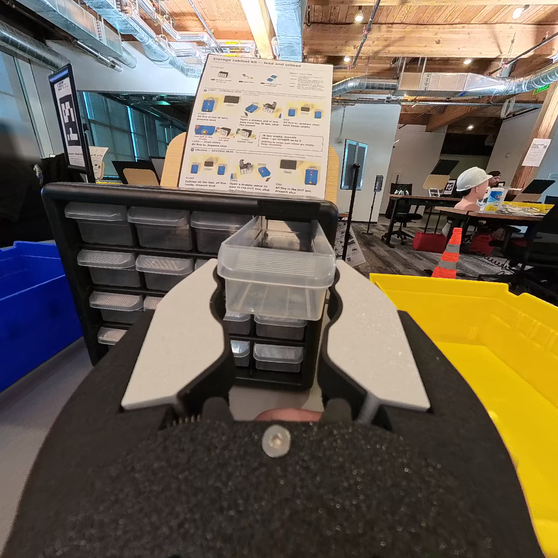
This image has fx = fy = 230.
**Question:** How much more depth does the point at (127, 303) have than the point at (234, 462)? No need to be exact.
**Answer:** 0.20 metres.

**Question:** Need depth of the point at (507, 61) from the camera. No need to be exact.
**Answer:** Its depth is about 4.09 metres.

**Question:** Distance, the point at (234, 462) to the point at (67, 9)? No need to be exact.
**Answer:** I get 5.40 metres.

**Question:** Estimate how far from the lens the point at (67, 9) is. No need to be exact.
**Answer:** I'd say 3.06 metres.

